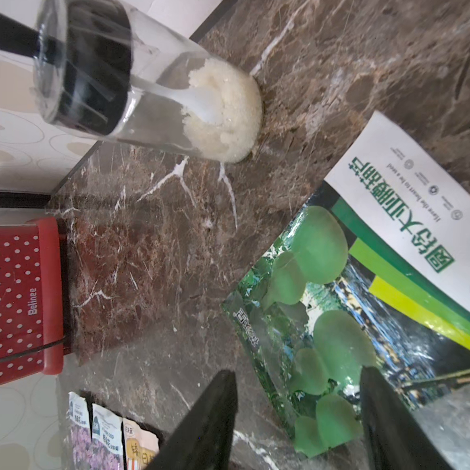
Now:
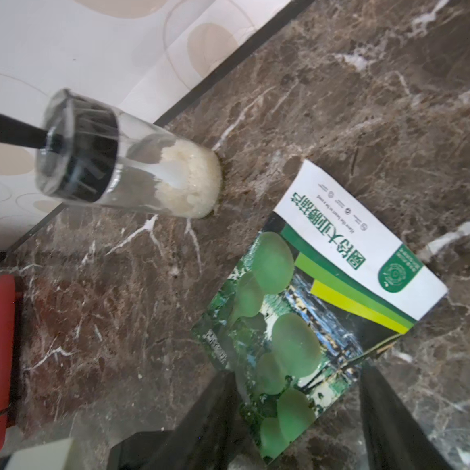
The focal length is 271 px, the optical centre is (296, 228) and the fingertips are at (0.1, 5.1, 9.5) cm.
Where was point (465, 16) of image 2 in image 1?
out of view
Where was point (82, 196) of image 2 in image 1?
[92, 125]
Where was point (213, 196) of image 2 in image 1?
[252, 135]
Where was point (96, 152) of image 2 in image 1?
[101, 62]
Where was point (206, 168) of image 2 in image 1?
[243, 96]
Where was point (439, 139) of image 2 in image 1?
out of view
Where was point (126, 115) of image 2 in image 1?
[143, 15]
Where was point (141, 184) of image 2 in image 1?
[166, 116]
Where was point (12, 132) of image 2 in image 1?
out of view
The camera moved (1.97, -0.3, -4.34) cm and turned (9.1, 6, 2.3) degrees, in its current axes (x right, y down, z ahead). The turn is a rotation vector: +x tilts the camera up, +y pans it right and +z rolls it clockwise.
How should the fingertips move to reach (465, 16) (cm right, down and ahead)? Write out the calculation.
In image 1: out of view, so can't triangulate
Depth ~ 14.9 cm
Right of the camera ~ 9.3 cm
Down from the camera ~ -10.9 cm
From the fingertips = (right, down, depth) - fingertips = (9.3, -10.9, 14.9) - (0.1, 5.1, 9.5) = (9.2, -16.0, 5.4) cm
Between the fingers? no
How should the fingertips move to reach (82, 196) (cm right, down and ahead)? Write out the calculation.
In image 1: (92, 125)
Lens distortion: small
Corrected for the turn = (92, 125) rotated by (-9.1, -6, -2.3) degrees = (51, 174)
Disparity in x = 51 - 82 = -31 px
Pixels from centre = 51 - 296 = -245 px
Depth = (focal length * move right - pixels from centre * move ahead) / disparity = (271 * 1.97 - (-245) * (-4.34)) / (-31) = (533.87 - 1063.3) / (-31) = -529.43 / (-31) = 17.1 cm
Right of the camera = (x - centre x) * depth / focal length = (82 - 296) * 17.1 / 271 = -13.5 cm
Down from the camera = (y - centre y) * depth / focal length = (196 - 228) * 17.1 / 271 = -2.0 cm
From the fingertips = (right, down, depth) - fingertips = (-13.5, -2.0, 17.1) - (0.1, 5.1, 9.5) = (-13.6, -7.1, 7.6) cm
Between the fingers? no
